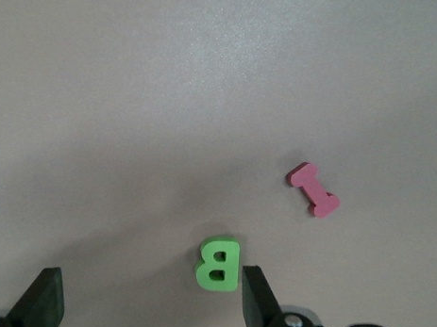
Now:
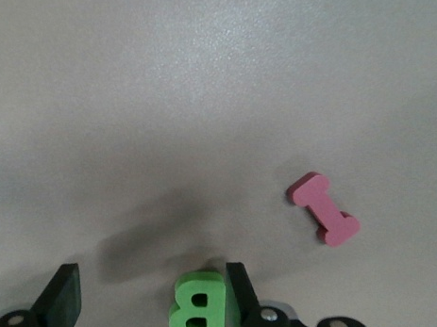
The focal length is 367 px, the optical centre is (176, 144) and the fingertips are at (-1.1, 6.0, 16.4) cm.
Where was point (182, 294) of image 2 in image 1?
[206, 252]
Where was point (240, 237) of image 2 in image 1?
[249, 210]
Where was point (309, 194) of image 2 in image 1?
[302, 178]
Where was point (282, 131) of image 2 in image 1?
[283, 131]
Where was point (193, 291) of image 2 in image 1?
[214, 249]
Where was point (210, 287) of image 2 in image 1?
[227, 247]
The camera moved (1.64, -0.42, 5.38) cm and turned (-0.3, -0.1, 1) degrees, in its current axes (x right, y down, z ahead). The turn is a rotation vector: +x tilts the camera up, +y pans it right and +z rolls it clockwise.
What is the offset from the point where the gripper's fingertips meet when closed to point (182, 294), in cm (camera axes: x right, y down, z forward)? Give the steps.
Match in image 1: (206, 252)
Lens distortion: small
Corrected for the turn = (206, 252) rotated by (0.3, 0.1, -1) degrees = (208, 249)
Parallax in y = 249 − 294 = -45 px
Pixels from centre = 249 − 144 = 105 px
Depth = (focal length × move down − pixels from centre × move ahead) / parallax = (367 × (-0.42) − 105 × 5.38) / (-45) = (-154.14 − 564.9) / (-45) = -719.04 / (-45) = 16.0 cm
Right of the camera = (x − centre x) × depth / focal length = (182 − 176) × 16.0 / 367 = 0.3 cm
Down from the camera = (y − centre y) × depth / focal length = (294 − 144) × 16.0 / 367 = 6.5 cm
Offset = (right, down, depth) − fingertips = (0.3, 6.5, 16.0) − (-1.1, 6.0, 16.4) = (1.4, 0.5, -0.4) cm
Is that point where the fingertips would close? yes
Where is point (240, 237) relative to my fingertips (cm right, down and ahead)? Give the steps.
Match in image 1: (249, 210)
Lens distortion: small
Corrected for the turn = (249, 210) rotated by (0.3, 0.1, -1) degrees = (251, 207)
Parallax in y = 207 − 237 = -30 px
Pixels from centre = 207 − 144 = 63 px
Depth = (focal length × move down − pixels from centre × move ahead) / parallax = (367 × (-0.42) − 63 × 5.38) / (-30) = (-154.14 − 338.94) / (-30) = -493.08 / (-30) = 16.4 cm
Right of the camera = (x − centre x) × depth / focal length = (240 − 176) × 16.4 / 367 = 2.9 cm
Down from the camera = (y − centre y) × depth / focal length = (237 − 144) × 16.4 / 367 = 4.2 cm
Offset = (right, down, depth) − fingertips = (2.9, 4.2, 16.4) − (-1.1, 6.0, 16.4) = (4.0, -1.8, 0.0) cm
Is that point where the fingertips would close? maybe
